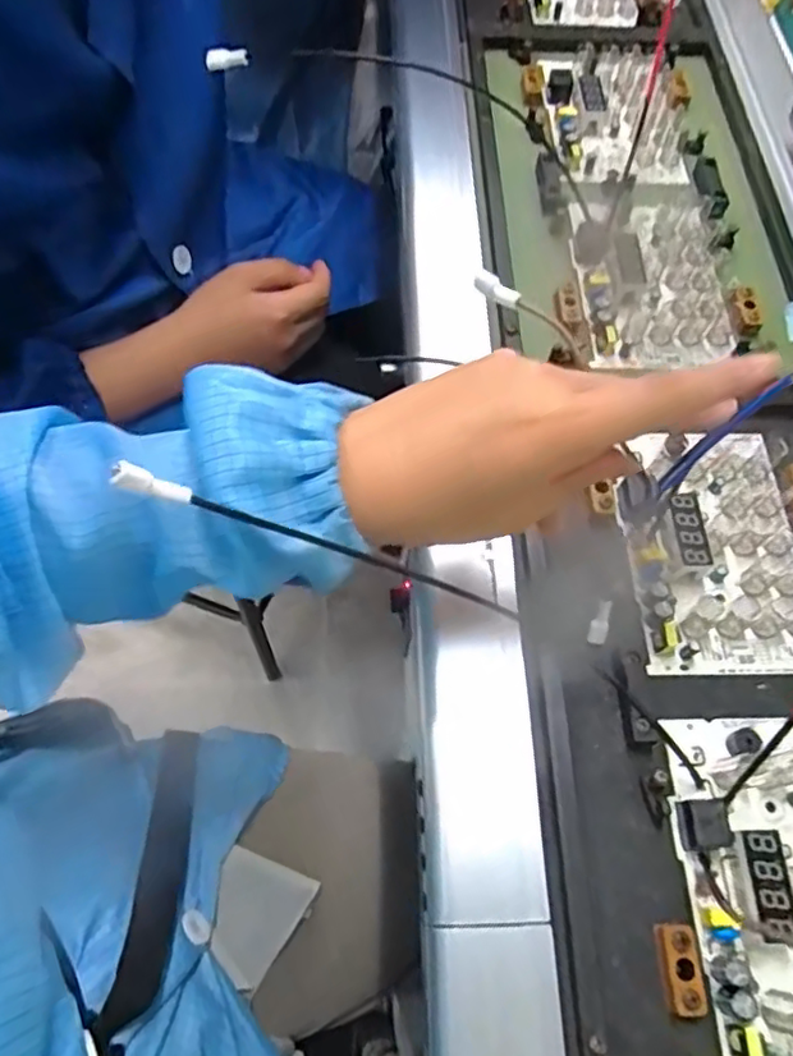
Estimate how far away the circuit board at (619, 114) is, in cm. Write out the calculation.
Edges: (543, 105), (683, 105)
Physical size ≈ 10.1 cm
Size in the image = 683 − 543 = 140 px
Focal length ≈ 720 px
Depth = focal length × physical size ÷ size in the image = 720 × 10.1 ÷ 140 = 51.9 cm
